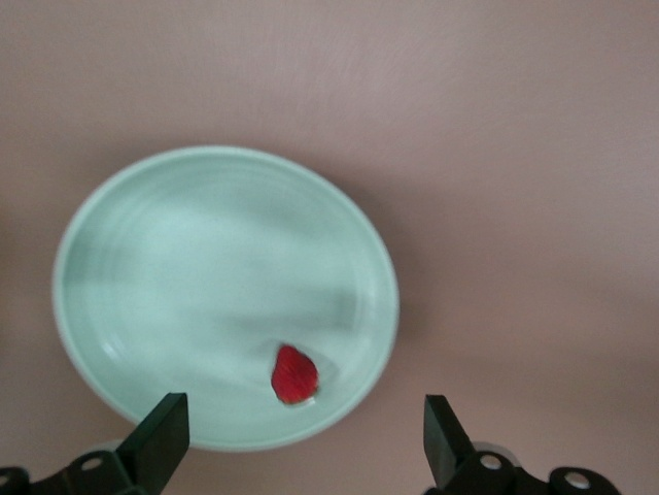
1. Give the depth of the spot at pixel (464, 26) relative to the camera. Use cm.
22 cm.
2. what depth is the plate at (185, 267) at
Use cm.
25 cm.
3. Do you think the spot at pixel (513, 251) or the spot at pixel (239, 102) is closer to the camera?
The spot at pixel (239, 102).
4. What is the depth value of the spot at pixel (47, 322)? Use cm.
26 cm.
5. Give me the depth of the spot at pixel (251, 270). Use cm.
25 cm.
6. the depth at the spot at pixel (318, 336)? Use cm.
27 cm.
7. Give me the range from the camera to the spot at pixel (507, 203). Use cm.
25 cm.
